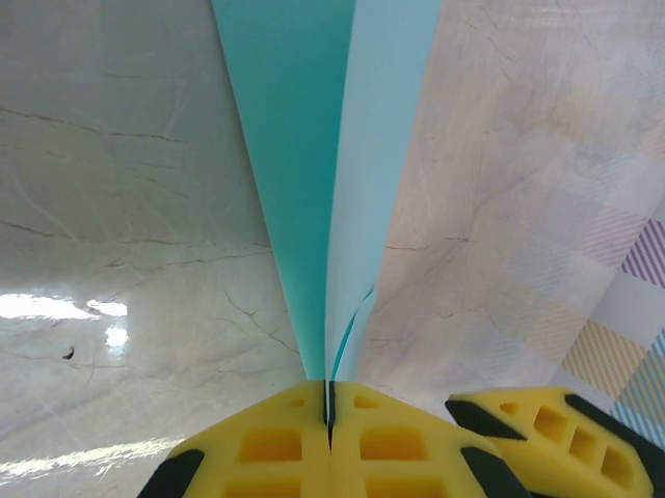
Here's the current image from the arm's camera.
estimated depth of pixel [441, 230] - 0.19 m
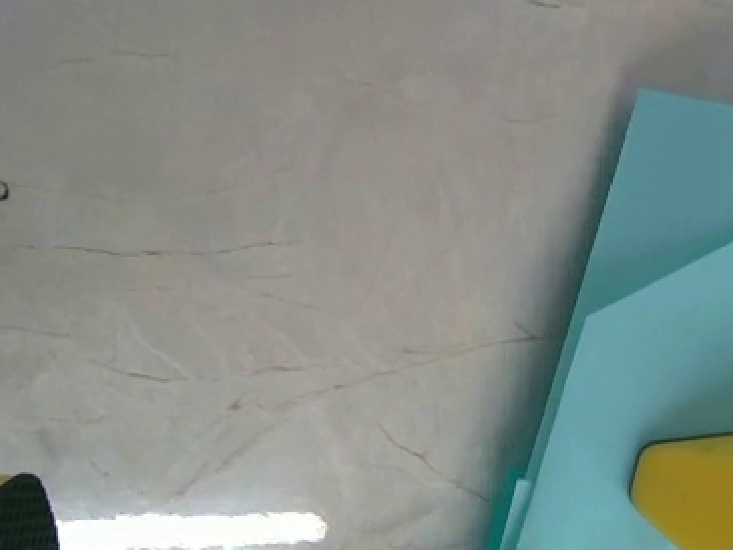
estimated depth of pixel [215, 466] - 0.16 m
